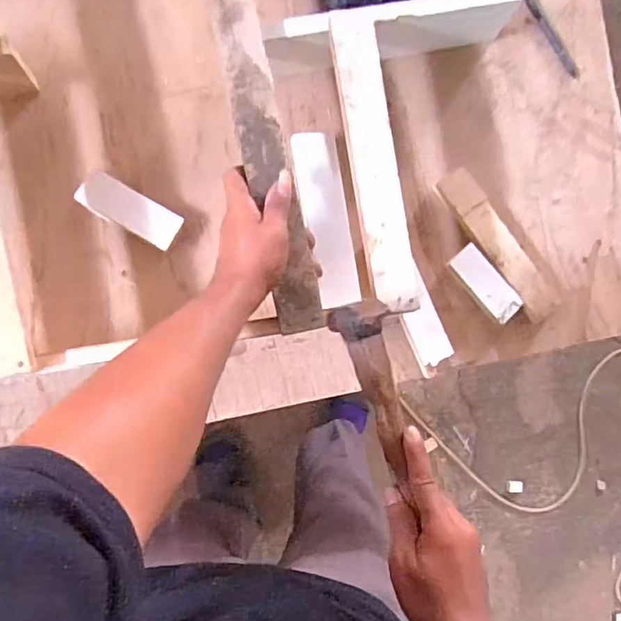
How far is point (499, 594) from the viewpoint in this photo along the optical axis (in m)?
1.363

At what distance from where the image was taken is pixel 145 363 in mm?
370

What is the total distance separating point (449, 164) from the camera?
0.676m

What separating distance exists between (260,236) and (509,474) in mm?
1175

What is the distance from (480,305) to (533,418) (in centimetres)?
90.3

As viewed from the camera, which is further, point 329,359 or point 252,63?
point 329,359

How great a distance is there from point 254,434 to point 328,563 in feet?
1.884

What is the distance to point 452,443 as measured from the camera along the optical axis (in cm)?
140.5

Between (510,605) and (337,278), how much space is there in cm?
118.6

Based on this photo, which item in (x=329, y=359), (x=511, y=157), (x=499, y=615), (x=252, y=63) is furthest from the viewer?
(x=499, y=615)

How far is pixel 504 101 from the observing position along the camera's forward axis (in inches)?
26.71

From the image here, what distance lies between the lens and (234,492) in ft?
3.900

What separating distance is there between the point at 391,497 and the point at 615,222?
475 mm

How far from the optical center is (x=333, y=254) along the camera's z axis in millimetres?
624

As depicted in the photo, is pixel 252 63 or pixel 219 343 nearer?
pixel 219 343

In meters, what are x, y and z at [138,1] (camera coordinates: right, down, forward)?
(-0.186, -0.336, 0.638)

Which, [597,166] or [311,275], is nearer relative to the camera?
[311,275]

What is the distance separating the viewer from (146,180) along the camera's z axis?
24.36 inches

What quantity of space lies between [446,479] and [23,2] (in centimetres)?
125.9

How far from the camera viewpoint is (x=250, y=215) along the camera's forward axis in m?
0.513

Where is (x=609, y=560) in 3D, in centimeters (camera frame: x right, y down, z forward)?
(78.4, 65.7, 135.4)

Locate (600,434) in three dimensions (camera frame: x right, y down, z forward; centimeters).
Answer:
(76.4, 32.7, 138.0)

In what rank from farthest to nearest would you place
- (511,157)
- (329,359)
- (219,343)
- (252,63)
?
(511,157) > (329,359) > (252,63) > (219,343)
